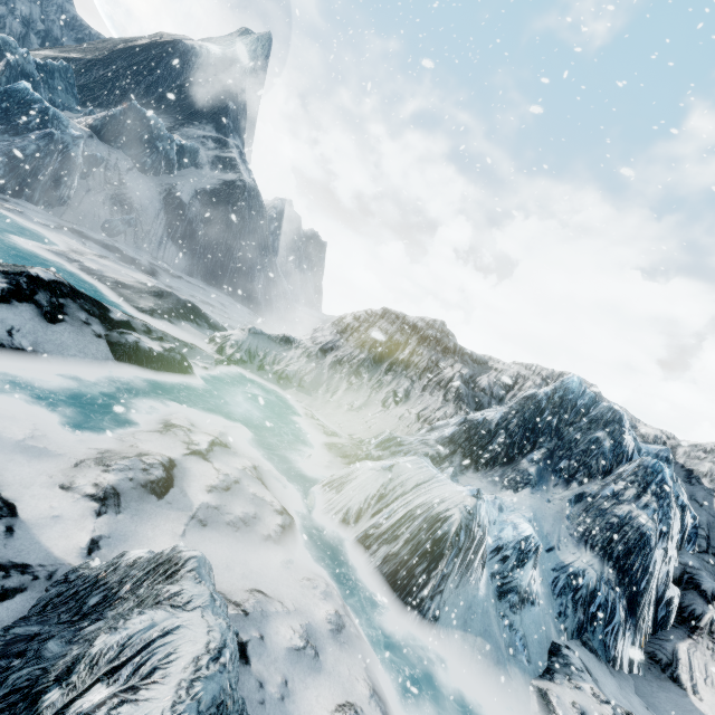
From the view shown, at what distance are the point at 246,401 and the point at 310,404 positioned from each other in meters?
2.56

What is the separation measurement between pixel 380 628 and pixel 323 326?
12758 millimetres

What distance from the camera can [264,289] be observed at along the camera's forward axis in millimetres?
34344

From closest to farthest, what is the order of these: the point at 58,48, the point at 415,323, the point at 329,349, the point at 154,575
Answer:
the point at 154,575 < the point at 329,349 < the point at 415,323 < the point at 58,48

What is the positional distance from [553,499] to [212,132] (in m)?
47.1

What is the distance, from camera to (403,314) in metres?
15.7

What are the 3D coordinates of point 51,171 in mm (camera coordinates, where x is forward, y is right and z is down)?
(21453, -18336, -11162)

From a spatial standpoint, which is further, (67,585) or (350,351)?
(350,351)

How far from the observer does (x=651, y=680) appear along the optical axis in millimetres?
6055

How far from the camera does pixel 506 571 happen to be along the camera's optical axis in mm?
5949

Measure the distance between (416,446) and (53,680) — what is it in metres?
8.48

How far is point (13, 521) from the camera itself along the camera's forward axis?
284 cm

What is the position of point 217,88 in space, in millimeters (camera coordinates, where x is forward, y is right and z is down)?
(44125, -17305, -33163)

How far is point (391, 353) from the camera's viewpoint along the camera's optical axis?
47.8 ft

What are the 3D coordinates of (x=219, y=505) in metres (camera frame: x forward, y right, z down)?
(4.45, -1.72, 1.84)

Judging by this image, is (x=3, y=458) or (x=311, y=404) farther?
(x=311, y=404)

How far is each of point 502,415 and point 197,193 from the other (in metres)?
31.6

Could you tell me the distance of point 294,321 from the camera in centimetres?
4456

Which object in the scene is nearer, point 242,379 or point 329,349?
point 242,379

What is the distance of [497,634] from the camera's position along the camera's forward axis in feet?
16.3

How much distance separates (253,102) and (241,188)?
1099 inches

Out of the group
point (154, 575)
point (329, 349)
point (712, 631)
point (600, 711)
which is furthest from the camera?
point (329, 349)

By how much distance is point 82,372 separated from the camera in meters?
6.11
